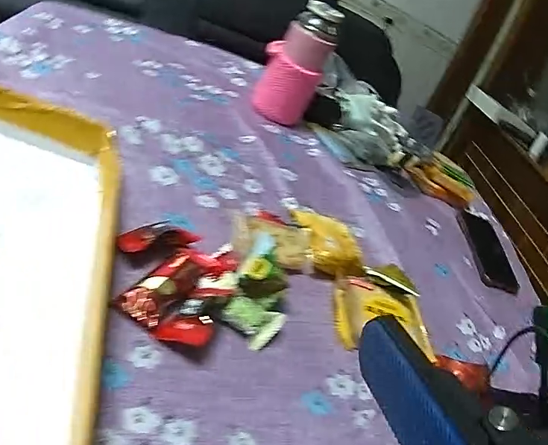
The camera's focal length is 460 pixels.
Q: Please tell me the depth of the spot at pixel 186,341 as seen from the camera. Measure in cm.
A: 27.6 cm
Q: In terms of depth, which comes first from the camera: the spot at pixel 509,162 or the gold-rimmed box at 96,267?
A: the gold-rimmed box at 96,267
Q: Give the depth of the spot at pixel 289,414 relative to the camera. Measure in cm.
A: 28.0 cm
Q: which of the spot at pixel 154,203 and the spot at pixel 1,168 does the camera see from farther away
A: the spot at pixel 154,203
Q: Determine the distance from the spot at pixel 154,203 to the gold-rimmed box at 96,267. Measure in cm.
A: 13.0 cm
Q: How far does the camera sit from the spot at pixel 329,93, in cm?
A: 70.5 cm
